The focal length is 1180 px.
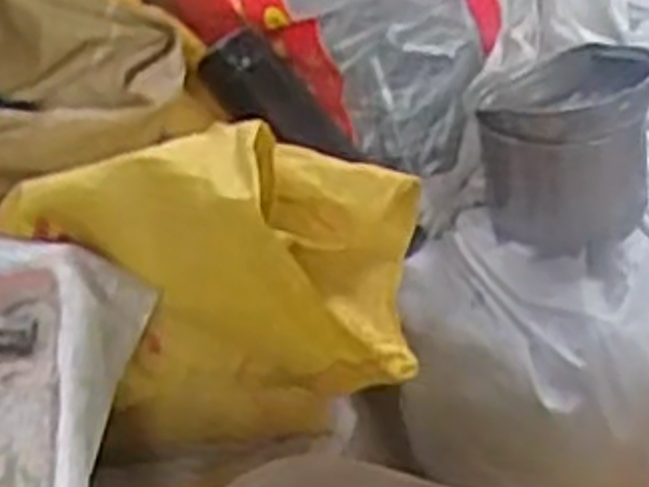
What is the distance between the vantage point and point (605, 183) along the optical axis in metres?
0.904

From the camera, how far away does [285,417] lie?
0.839m

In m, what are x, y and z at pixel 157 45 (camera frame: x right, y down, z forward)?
(-0.115, -0.142, 0.900)

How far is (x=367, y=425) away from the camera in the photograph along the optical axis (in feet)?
3.017

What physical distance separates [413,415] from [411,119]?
268mm

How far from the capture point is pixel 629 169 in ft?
2.968

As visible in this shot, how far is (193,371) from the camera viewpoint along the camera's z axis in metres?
0.796

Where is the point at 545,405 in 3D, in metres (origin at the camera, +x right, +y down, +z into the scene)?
(0.159, 0.117, 0.833)

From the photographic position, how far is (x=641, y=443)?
821mm

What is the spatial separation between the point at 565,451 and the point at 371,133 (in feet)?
1.169

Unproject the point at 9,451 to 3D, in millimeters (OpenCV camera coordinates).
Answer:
(-132, 90, 539)

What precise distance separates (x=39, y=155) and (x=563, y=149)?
36.2 cm

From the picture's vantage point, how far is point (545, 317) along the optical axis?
2.861 feet

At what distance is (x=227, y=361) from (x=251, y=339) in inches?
2.87

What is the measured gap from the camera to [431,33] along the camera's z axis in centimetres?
101.4

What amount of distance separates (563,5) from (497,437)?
542 millimetres

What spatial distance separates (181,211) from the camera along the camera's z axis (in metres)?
0.693

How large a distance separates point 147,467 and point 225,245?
0.677 feet
